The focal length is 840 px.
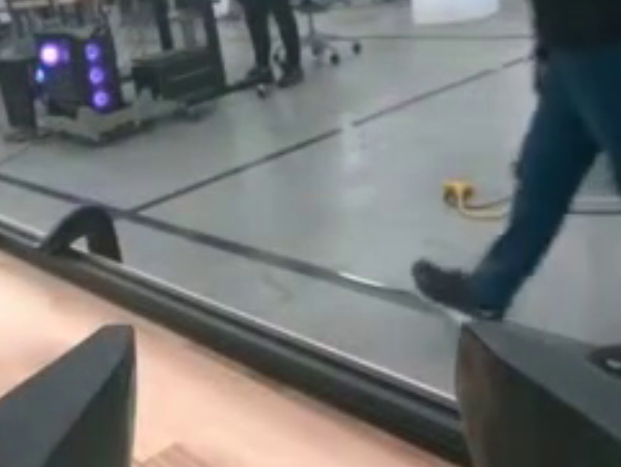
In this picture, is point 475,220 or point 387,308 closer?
point 387,308

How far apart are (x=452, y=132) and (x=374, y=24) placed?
9.004 feet

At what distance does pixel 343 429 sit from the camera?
43.0cm

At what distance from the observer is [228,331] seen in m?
0.53

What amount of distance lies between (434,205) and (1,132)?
3.32 m

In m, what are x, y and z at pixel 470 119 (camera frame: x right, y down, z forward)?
(0.756, -0.550, 4.138)

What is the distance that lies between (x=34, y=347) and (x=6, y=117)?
503.1 cm

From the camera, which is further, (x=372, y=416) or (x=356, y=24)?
(x=356, y=24)

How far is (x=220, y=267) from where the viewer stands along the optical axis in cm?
289.9

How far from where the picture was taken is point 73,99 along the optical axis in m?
4.82

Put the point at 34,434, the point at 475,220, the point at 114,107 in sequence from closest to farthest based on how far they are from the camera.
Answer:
the point at 34,434 → the point at 475,220 → the point at 114,107

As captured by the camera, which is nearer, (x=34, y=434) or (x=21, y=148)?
(x=34, y=434)

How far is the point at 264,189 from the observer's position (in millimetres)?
3612

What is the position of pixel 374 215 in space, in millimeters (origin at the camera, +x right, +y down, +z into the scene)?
(228, -69, 3165)

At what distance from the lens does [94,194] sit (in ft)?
12.65

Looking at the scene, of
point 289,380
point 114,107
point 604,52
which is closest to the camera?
point 289,380

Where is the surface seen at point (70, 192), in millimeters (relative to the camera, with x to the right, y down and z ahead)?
(-1166, -200, 3949)

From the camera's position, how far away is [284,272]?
109.93 inches

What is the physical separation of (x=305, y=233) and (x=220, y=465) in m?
2.68

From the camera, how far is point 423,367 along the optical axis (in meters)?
2.15

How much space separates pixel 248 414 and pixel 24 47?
505.3 centimetres

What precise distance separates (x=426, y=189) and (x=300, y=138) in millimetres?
1094

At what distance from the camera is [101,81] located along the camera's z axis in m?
4.71
